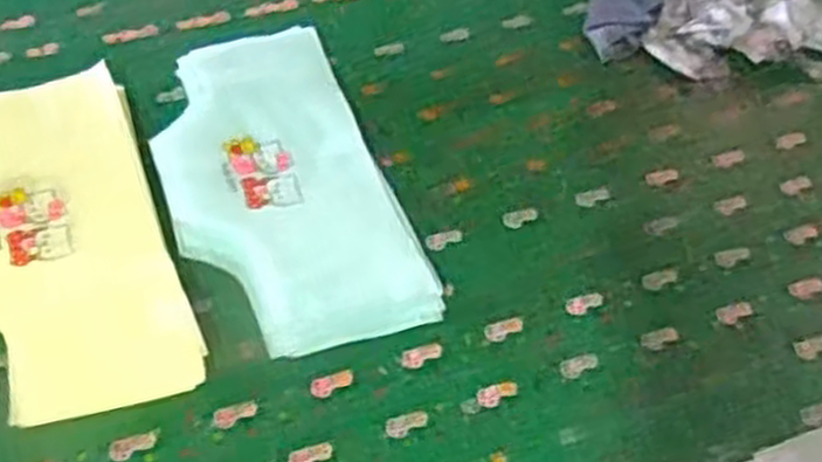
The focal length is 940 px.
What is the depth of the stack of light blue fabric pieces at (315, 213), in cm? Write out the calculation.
Opposite edges: (200, 47), (349, 343)
Real span ≈ 28.3 cm
Span in pixels = √((349 − 200)² + (343 − 47)²) = 331 px
Depth = focal length × real span ÷ span in pixels = 940 × 28.3 ÷ 331 = 80.4 cm
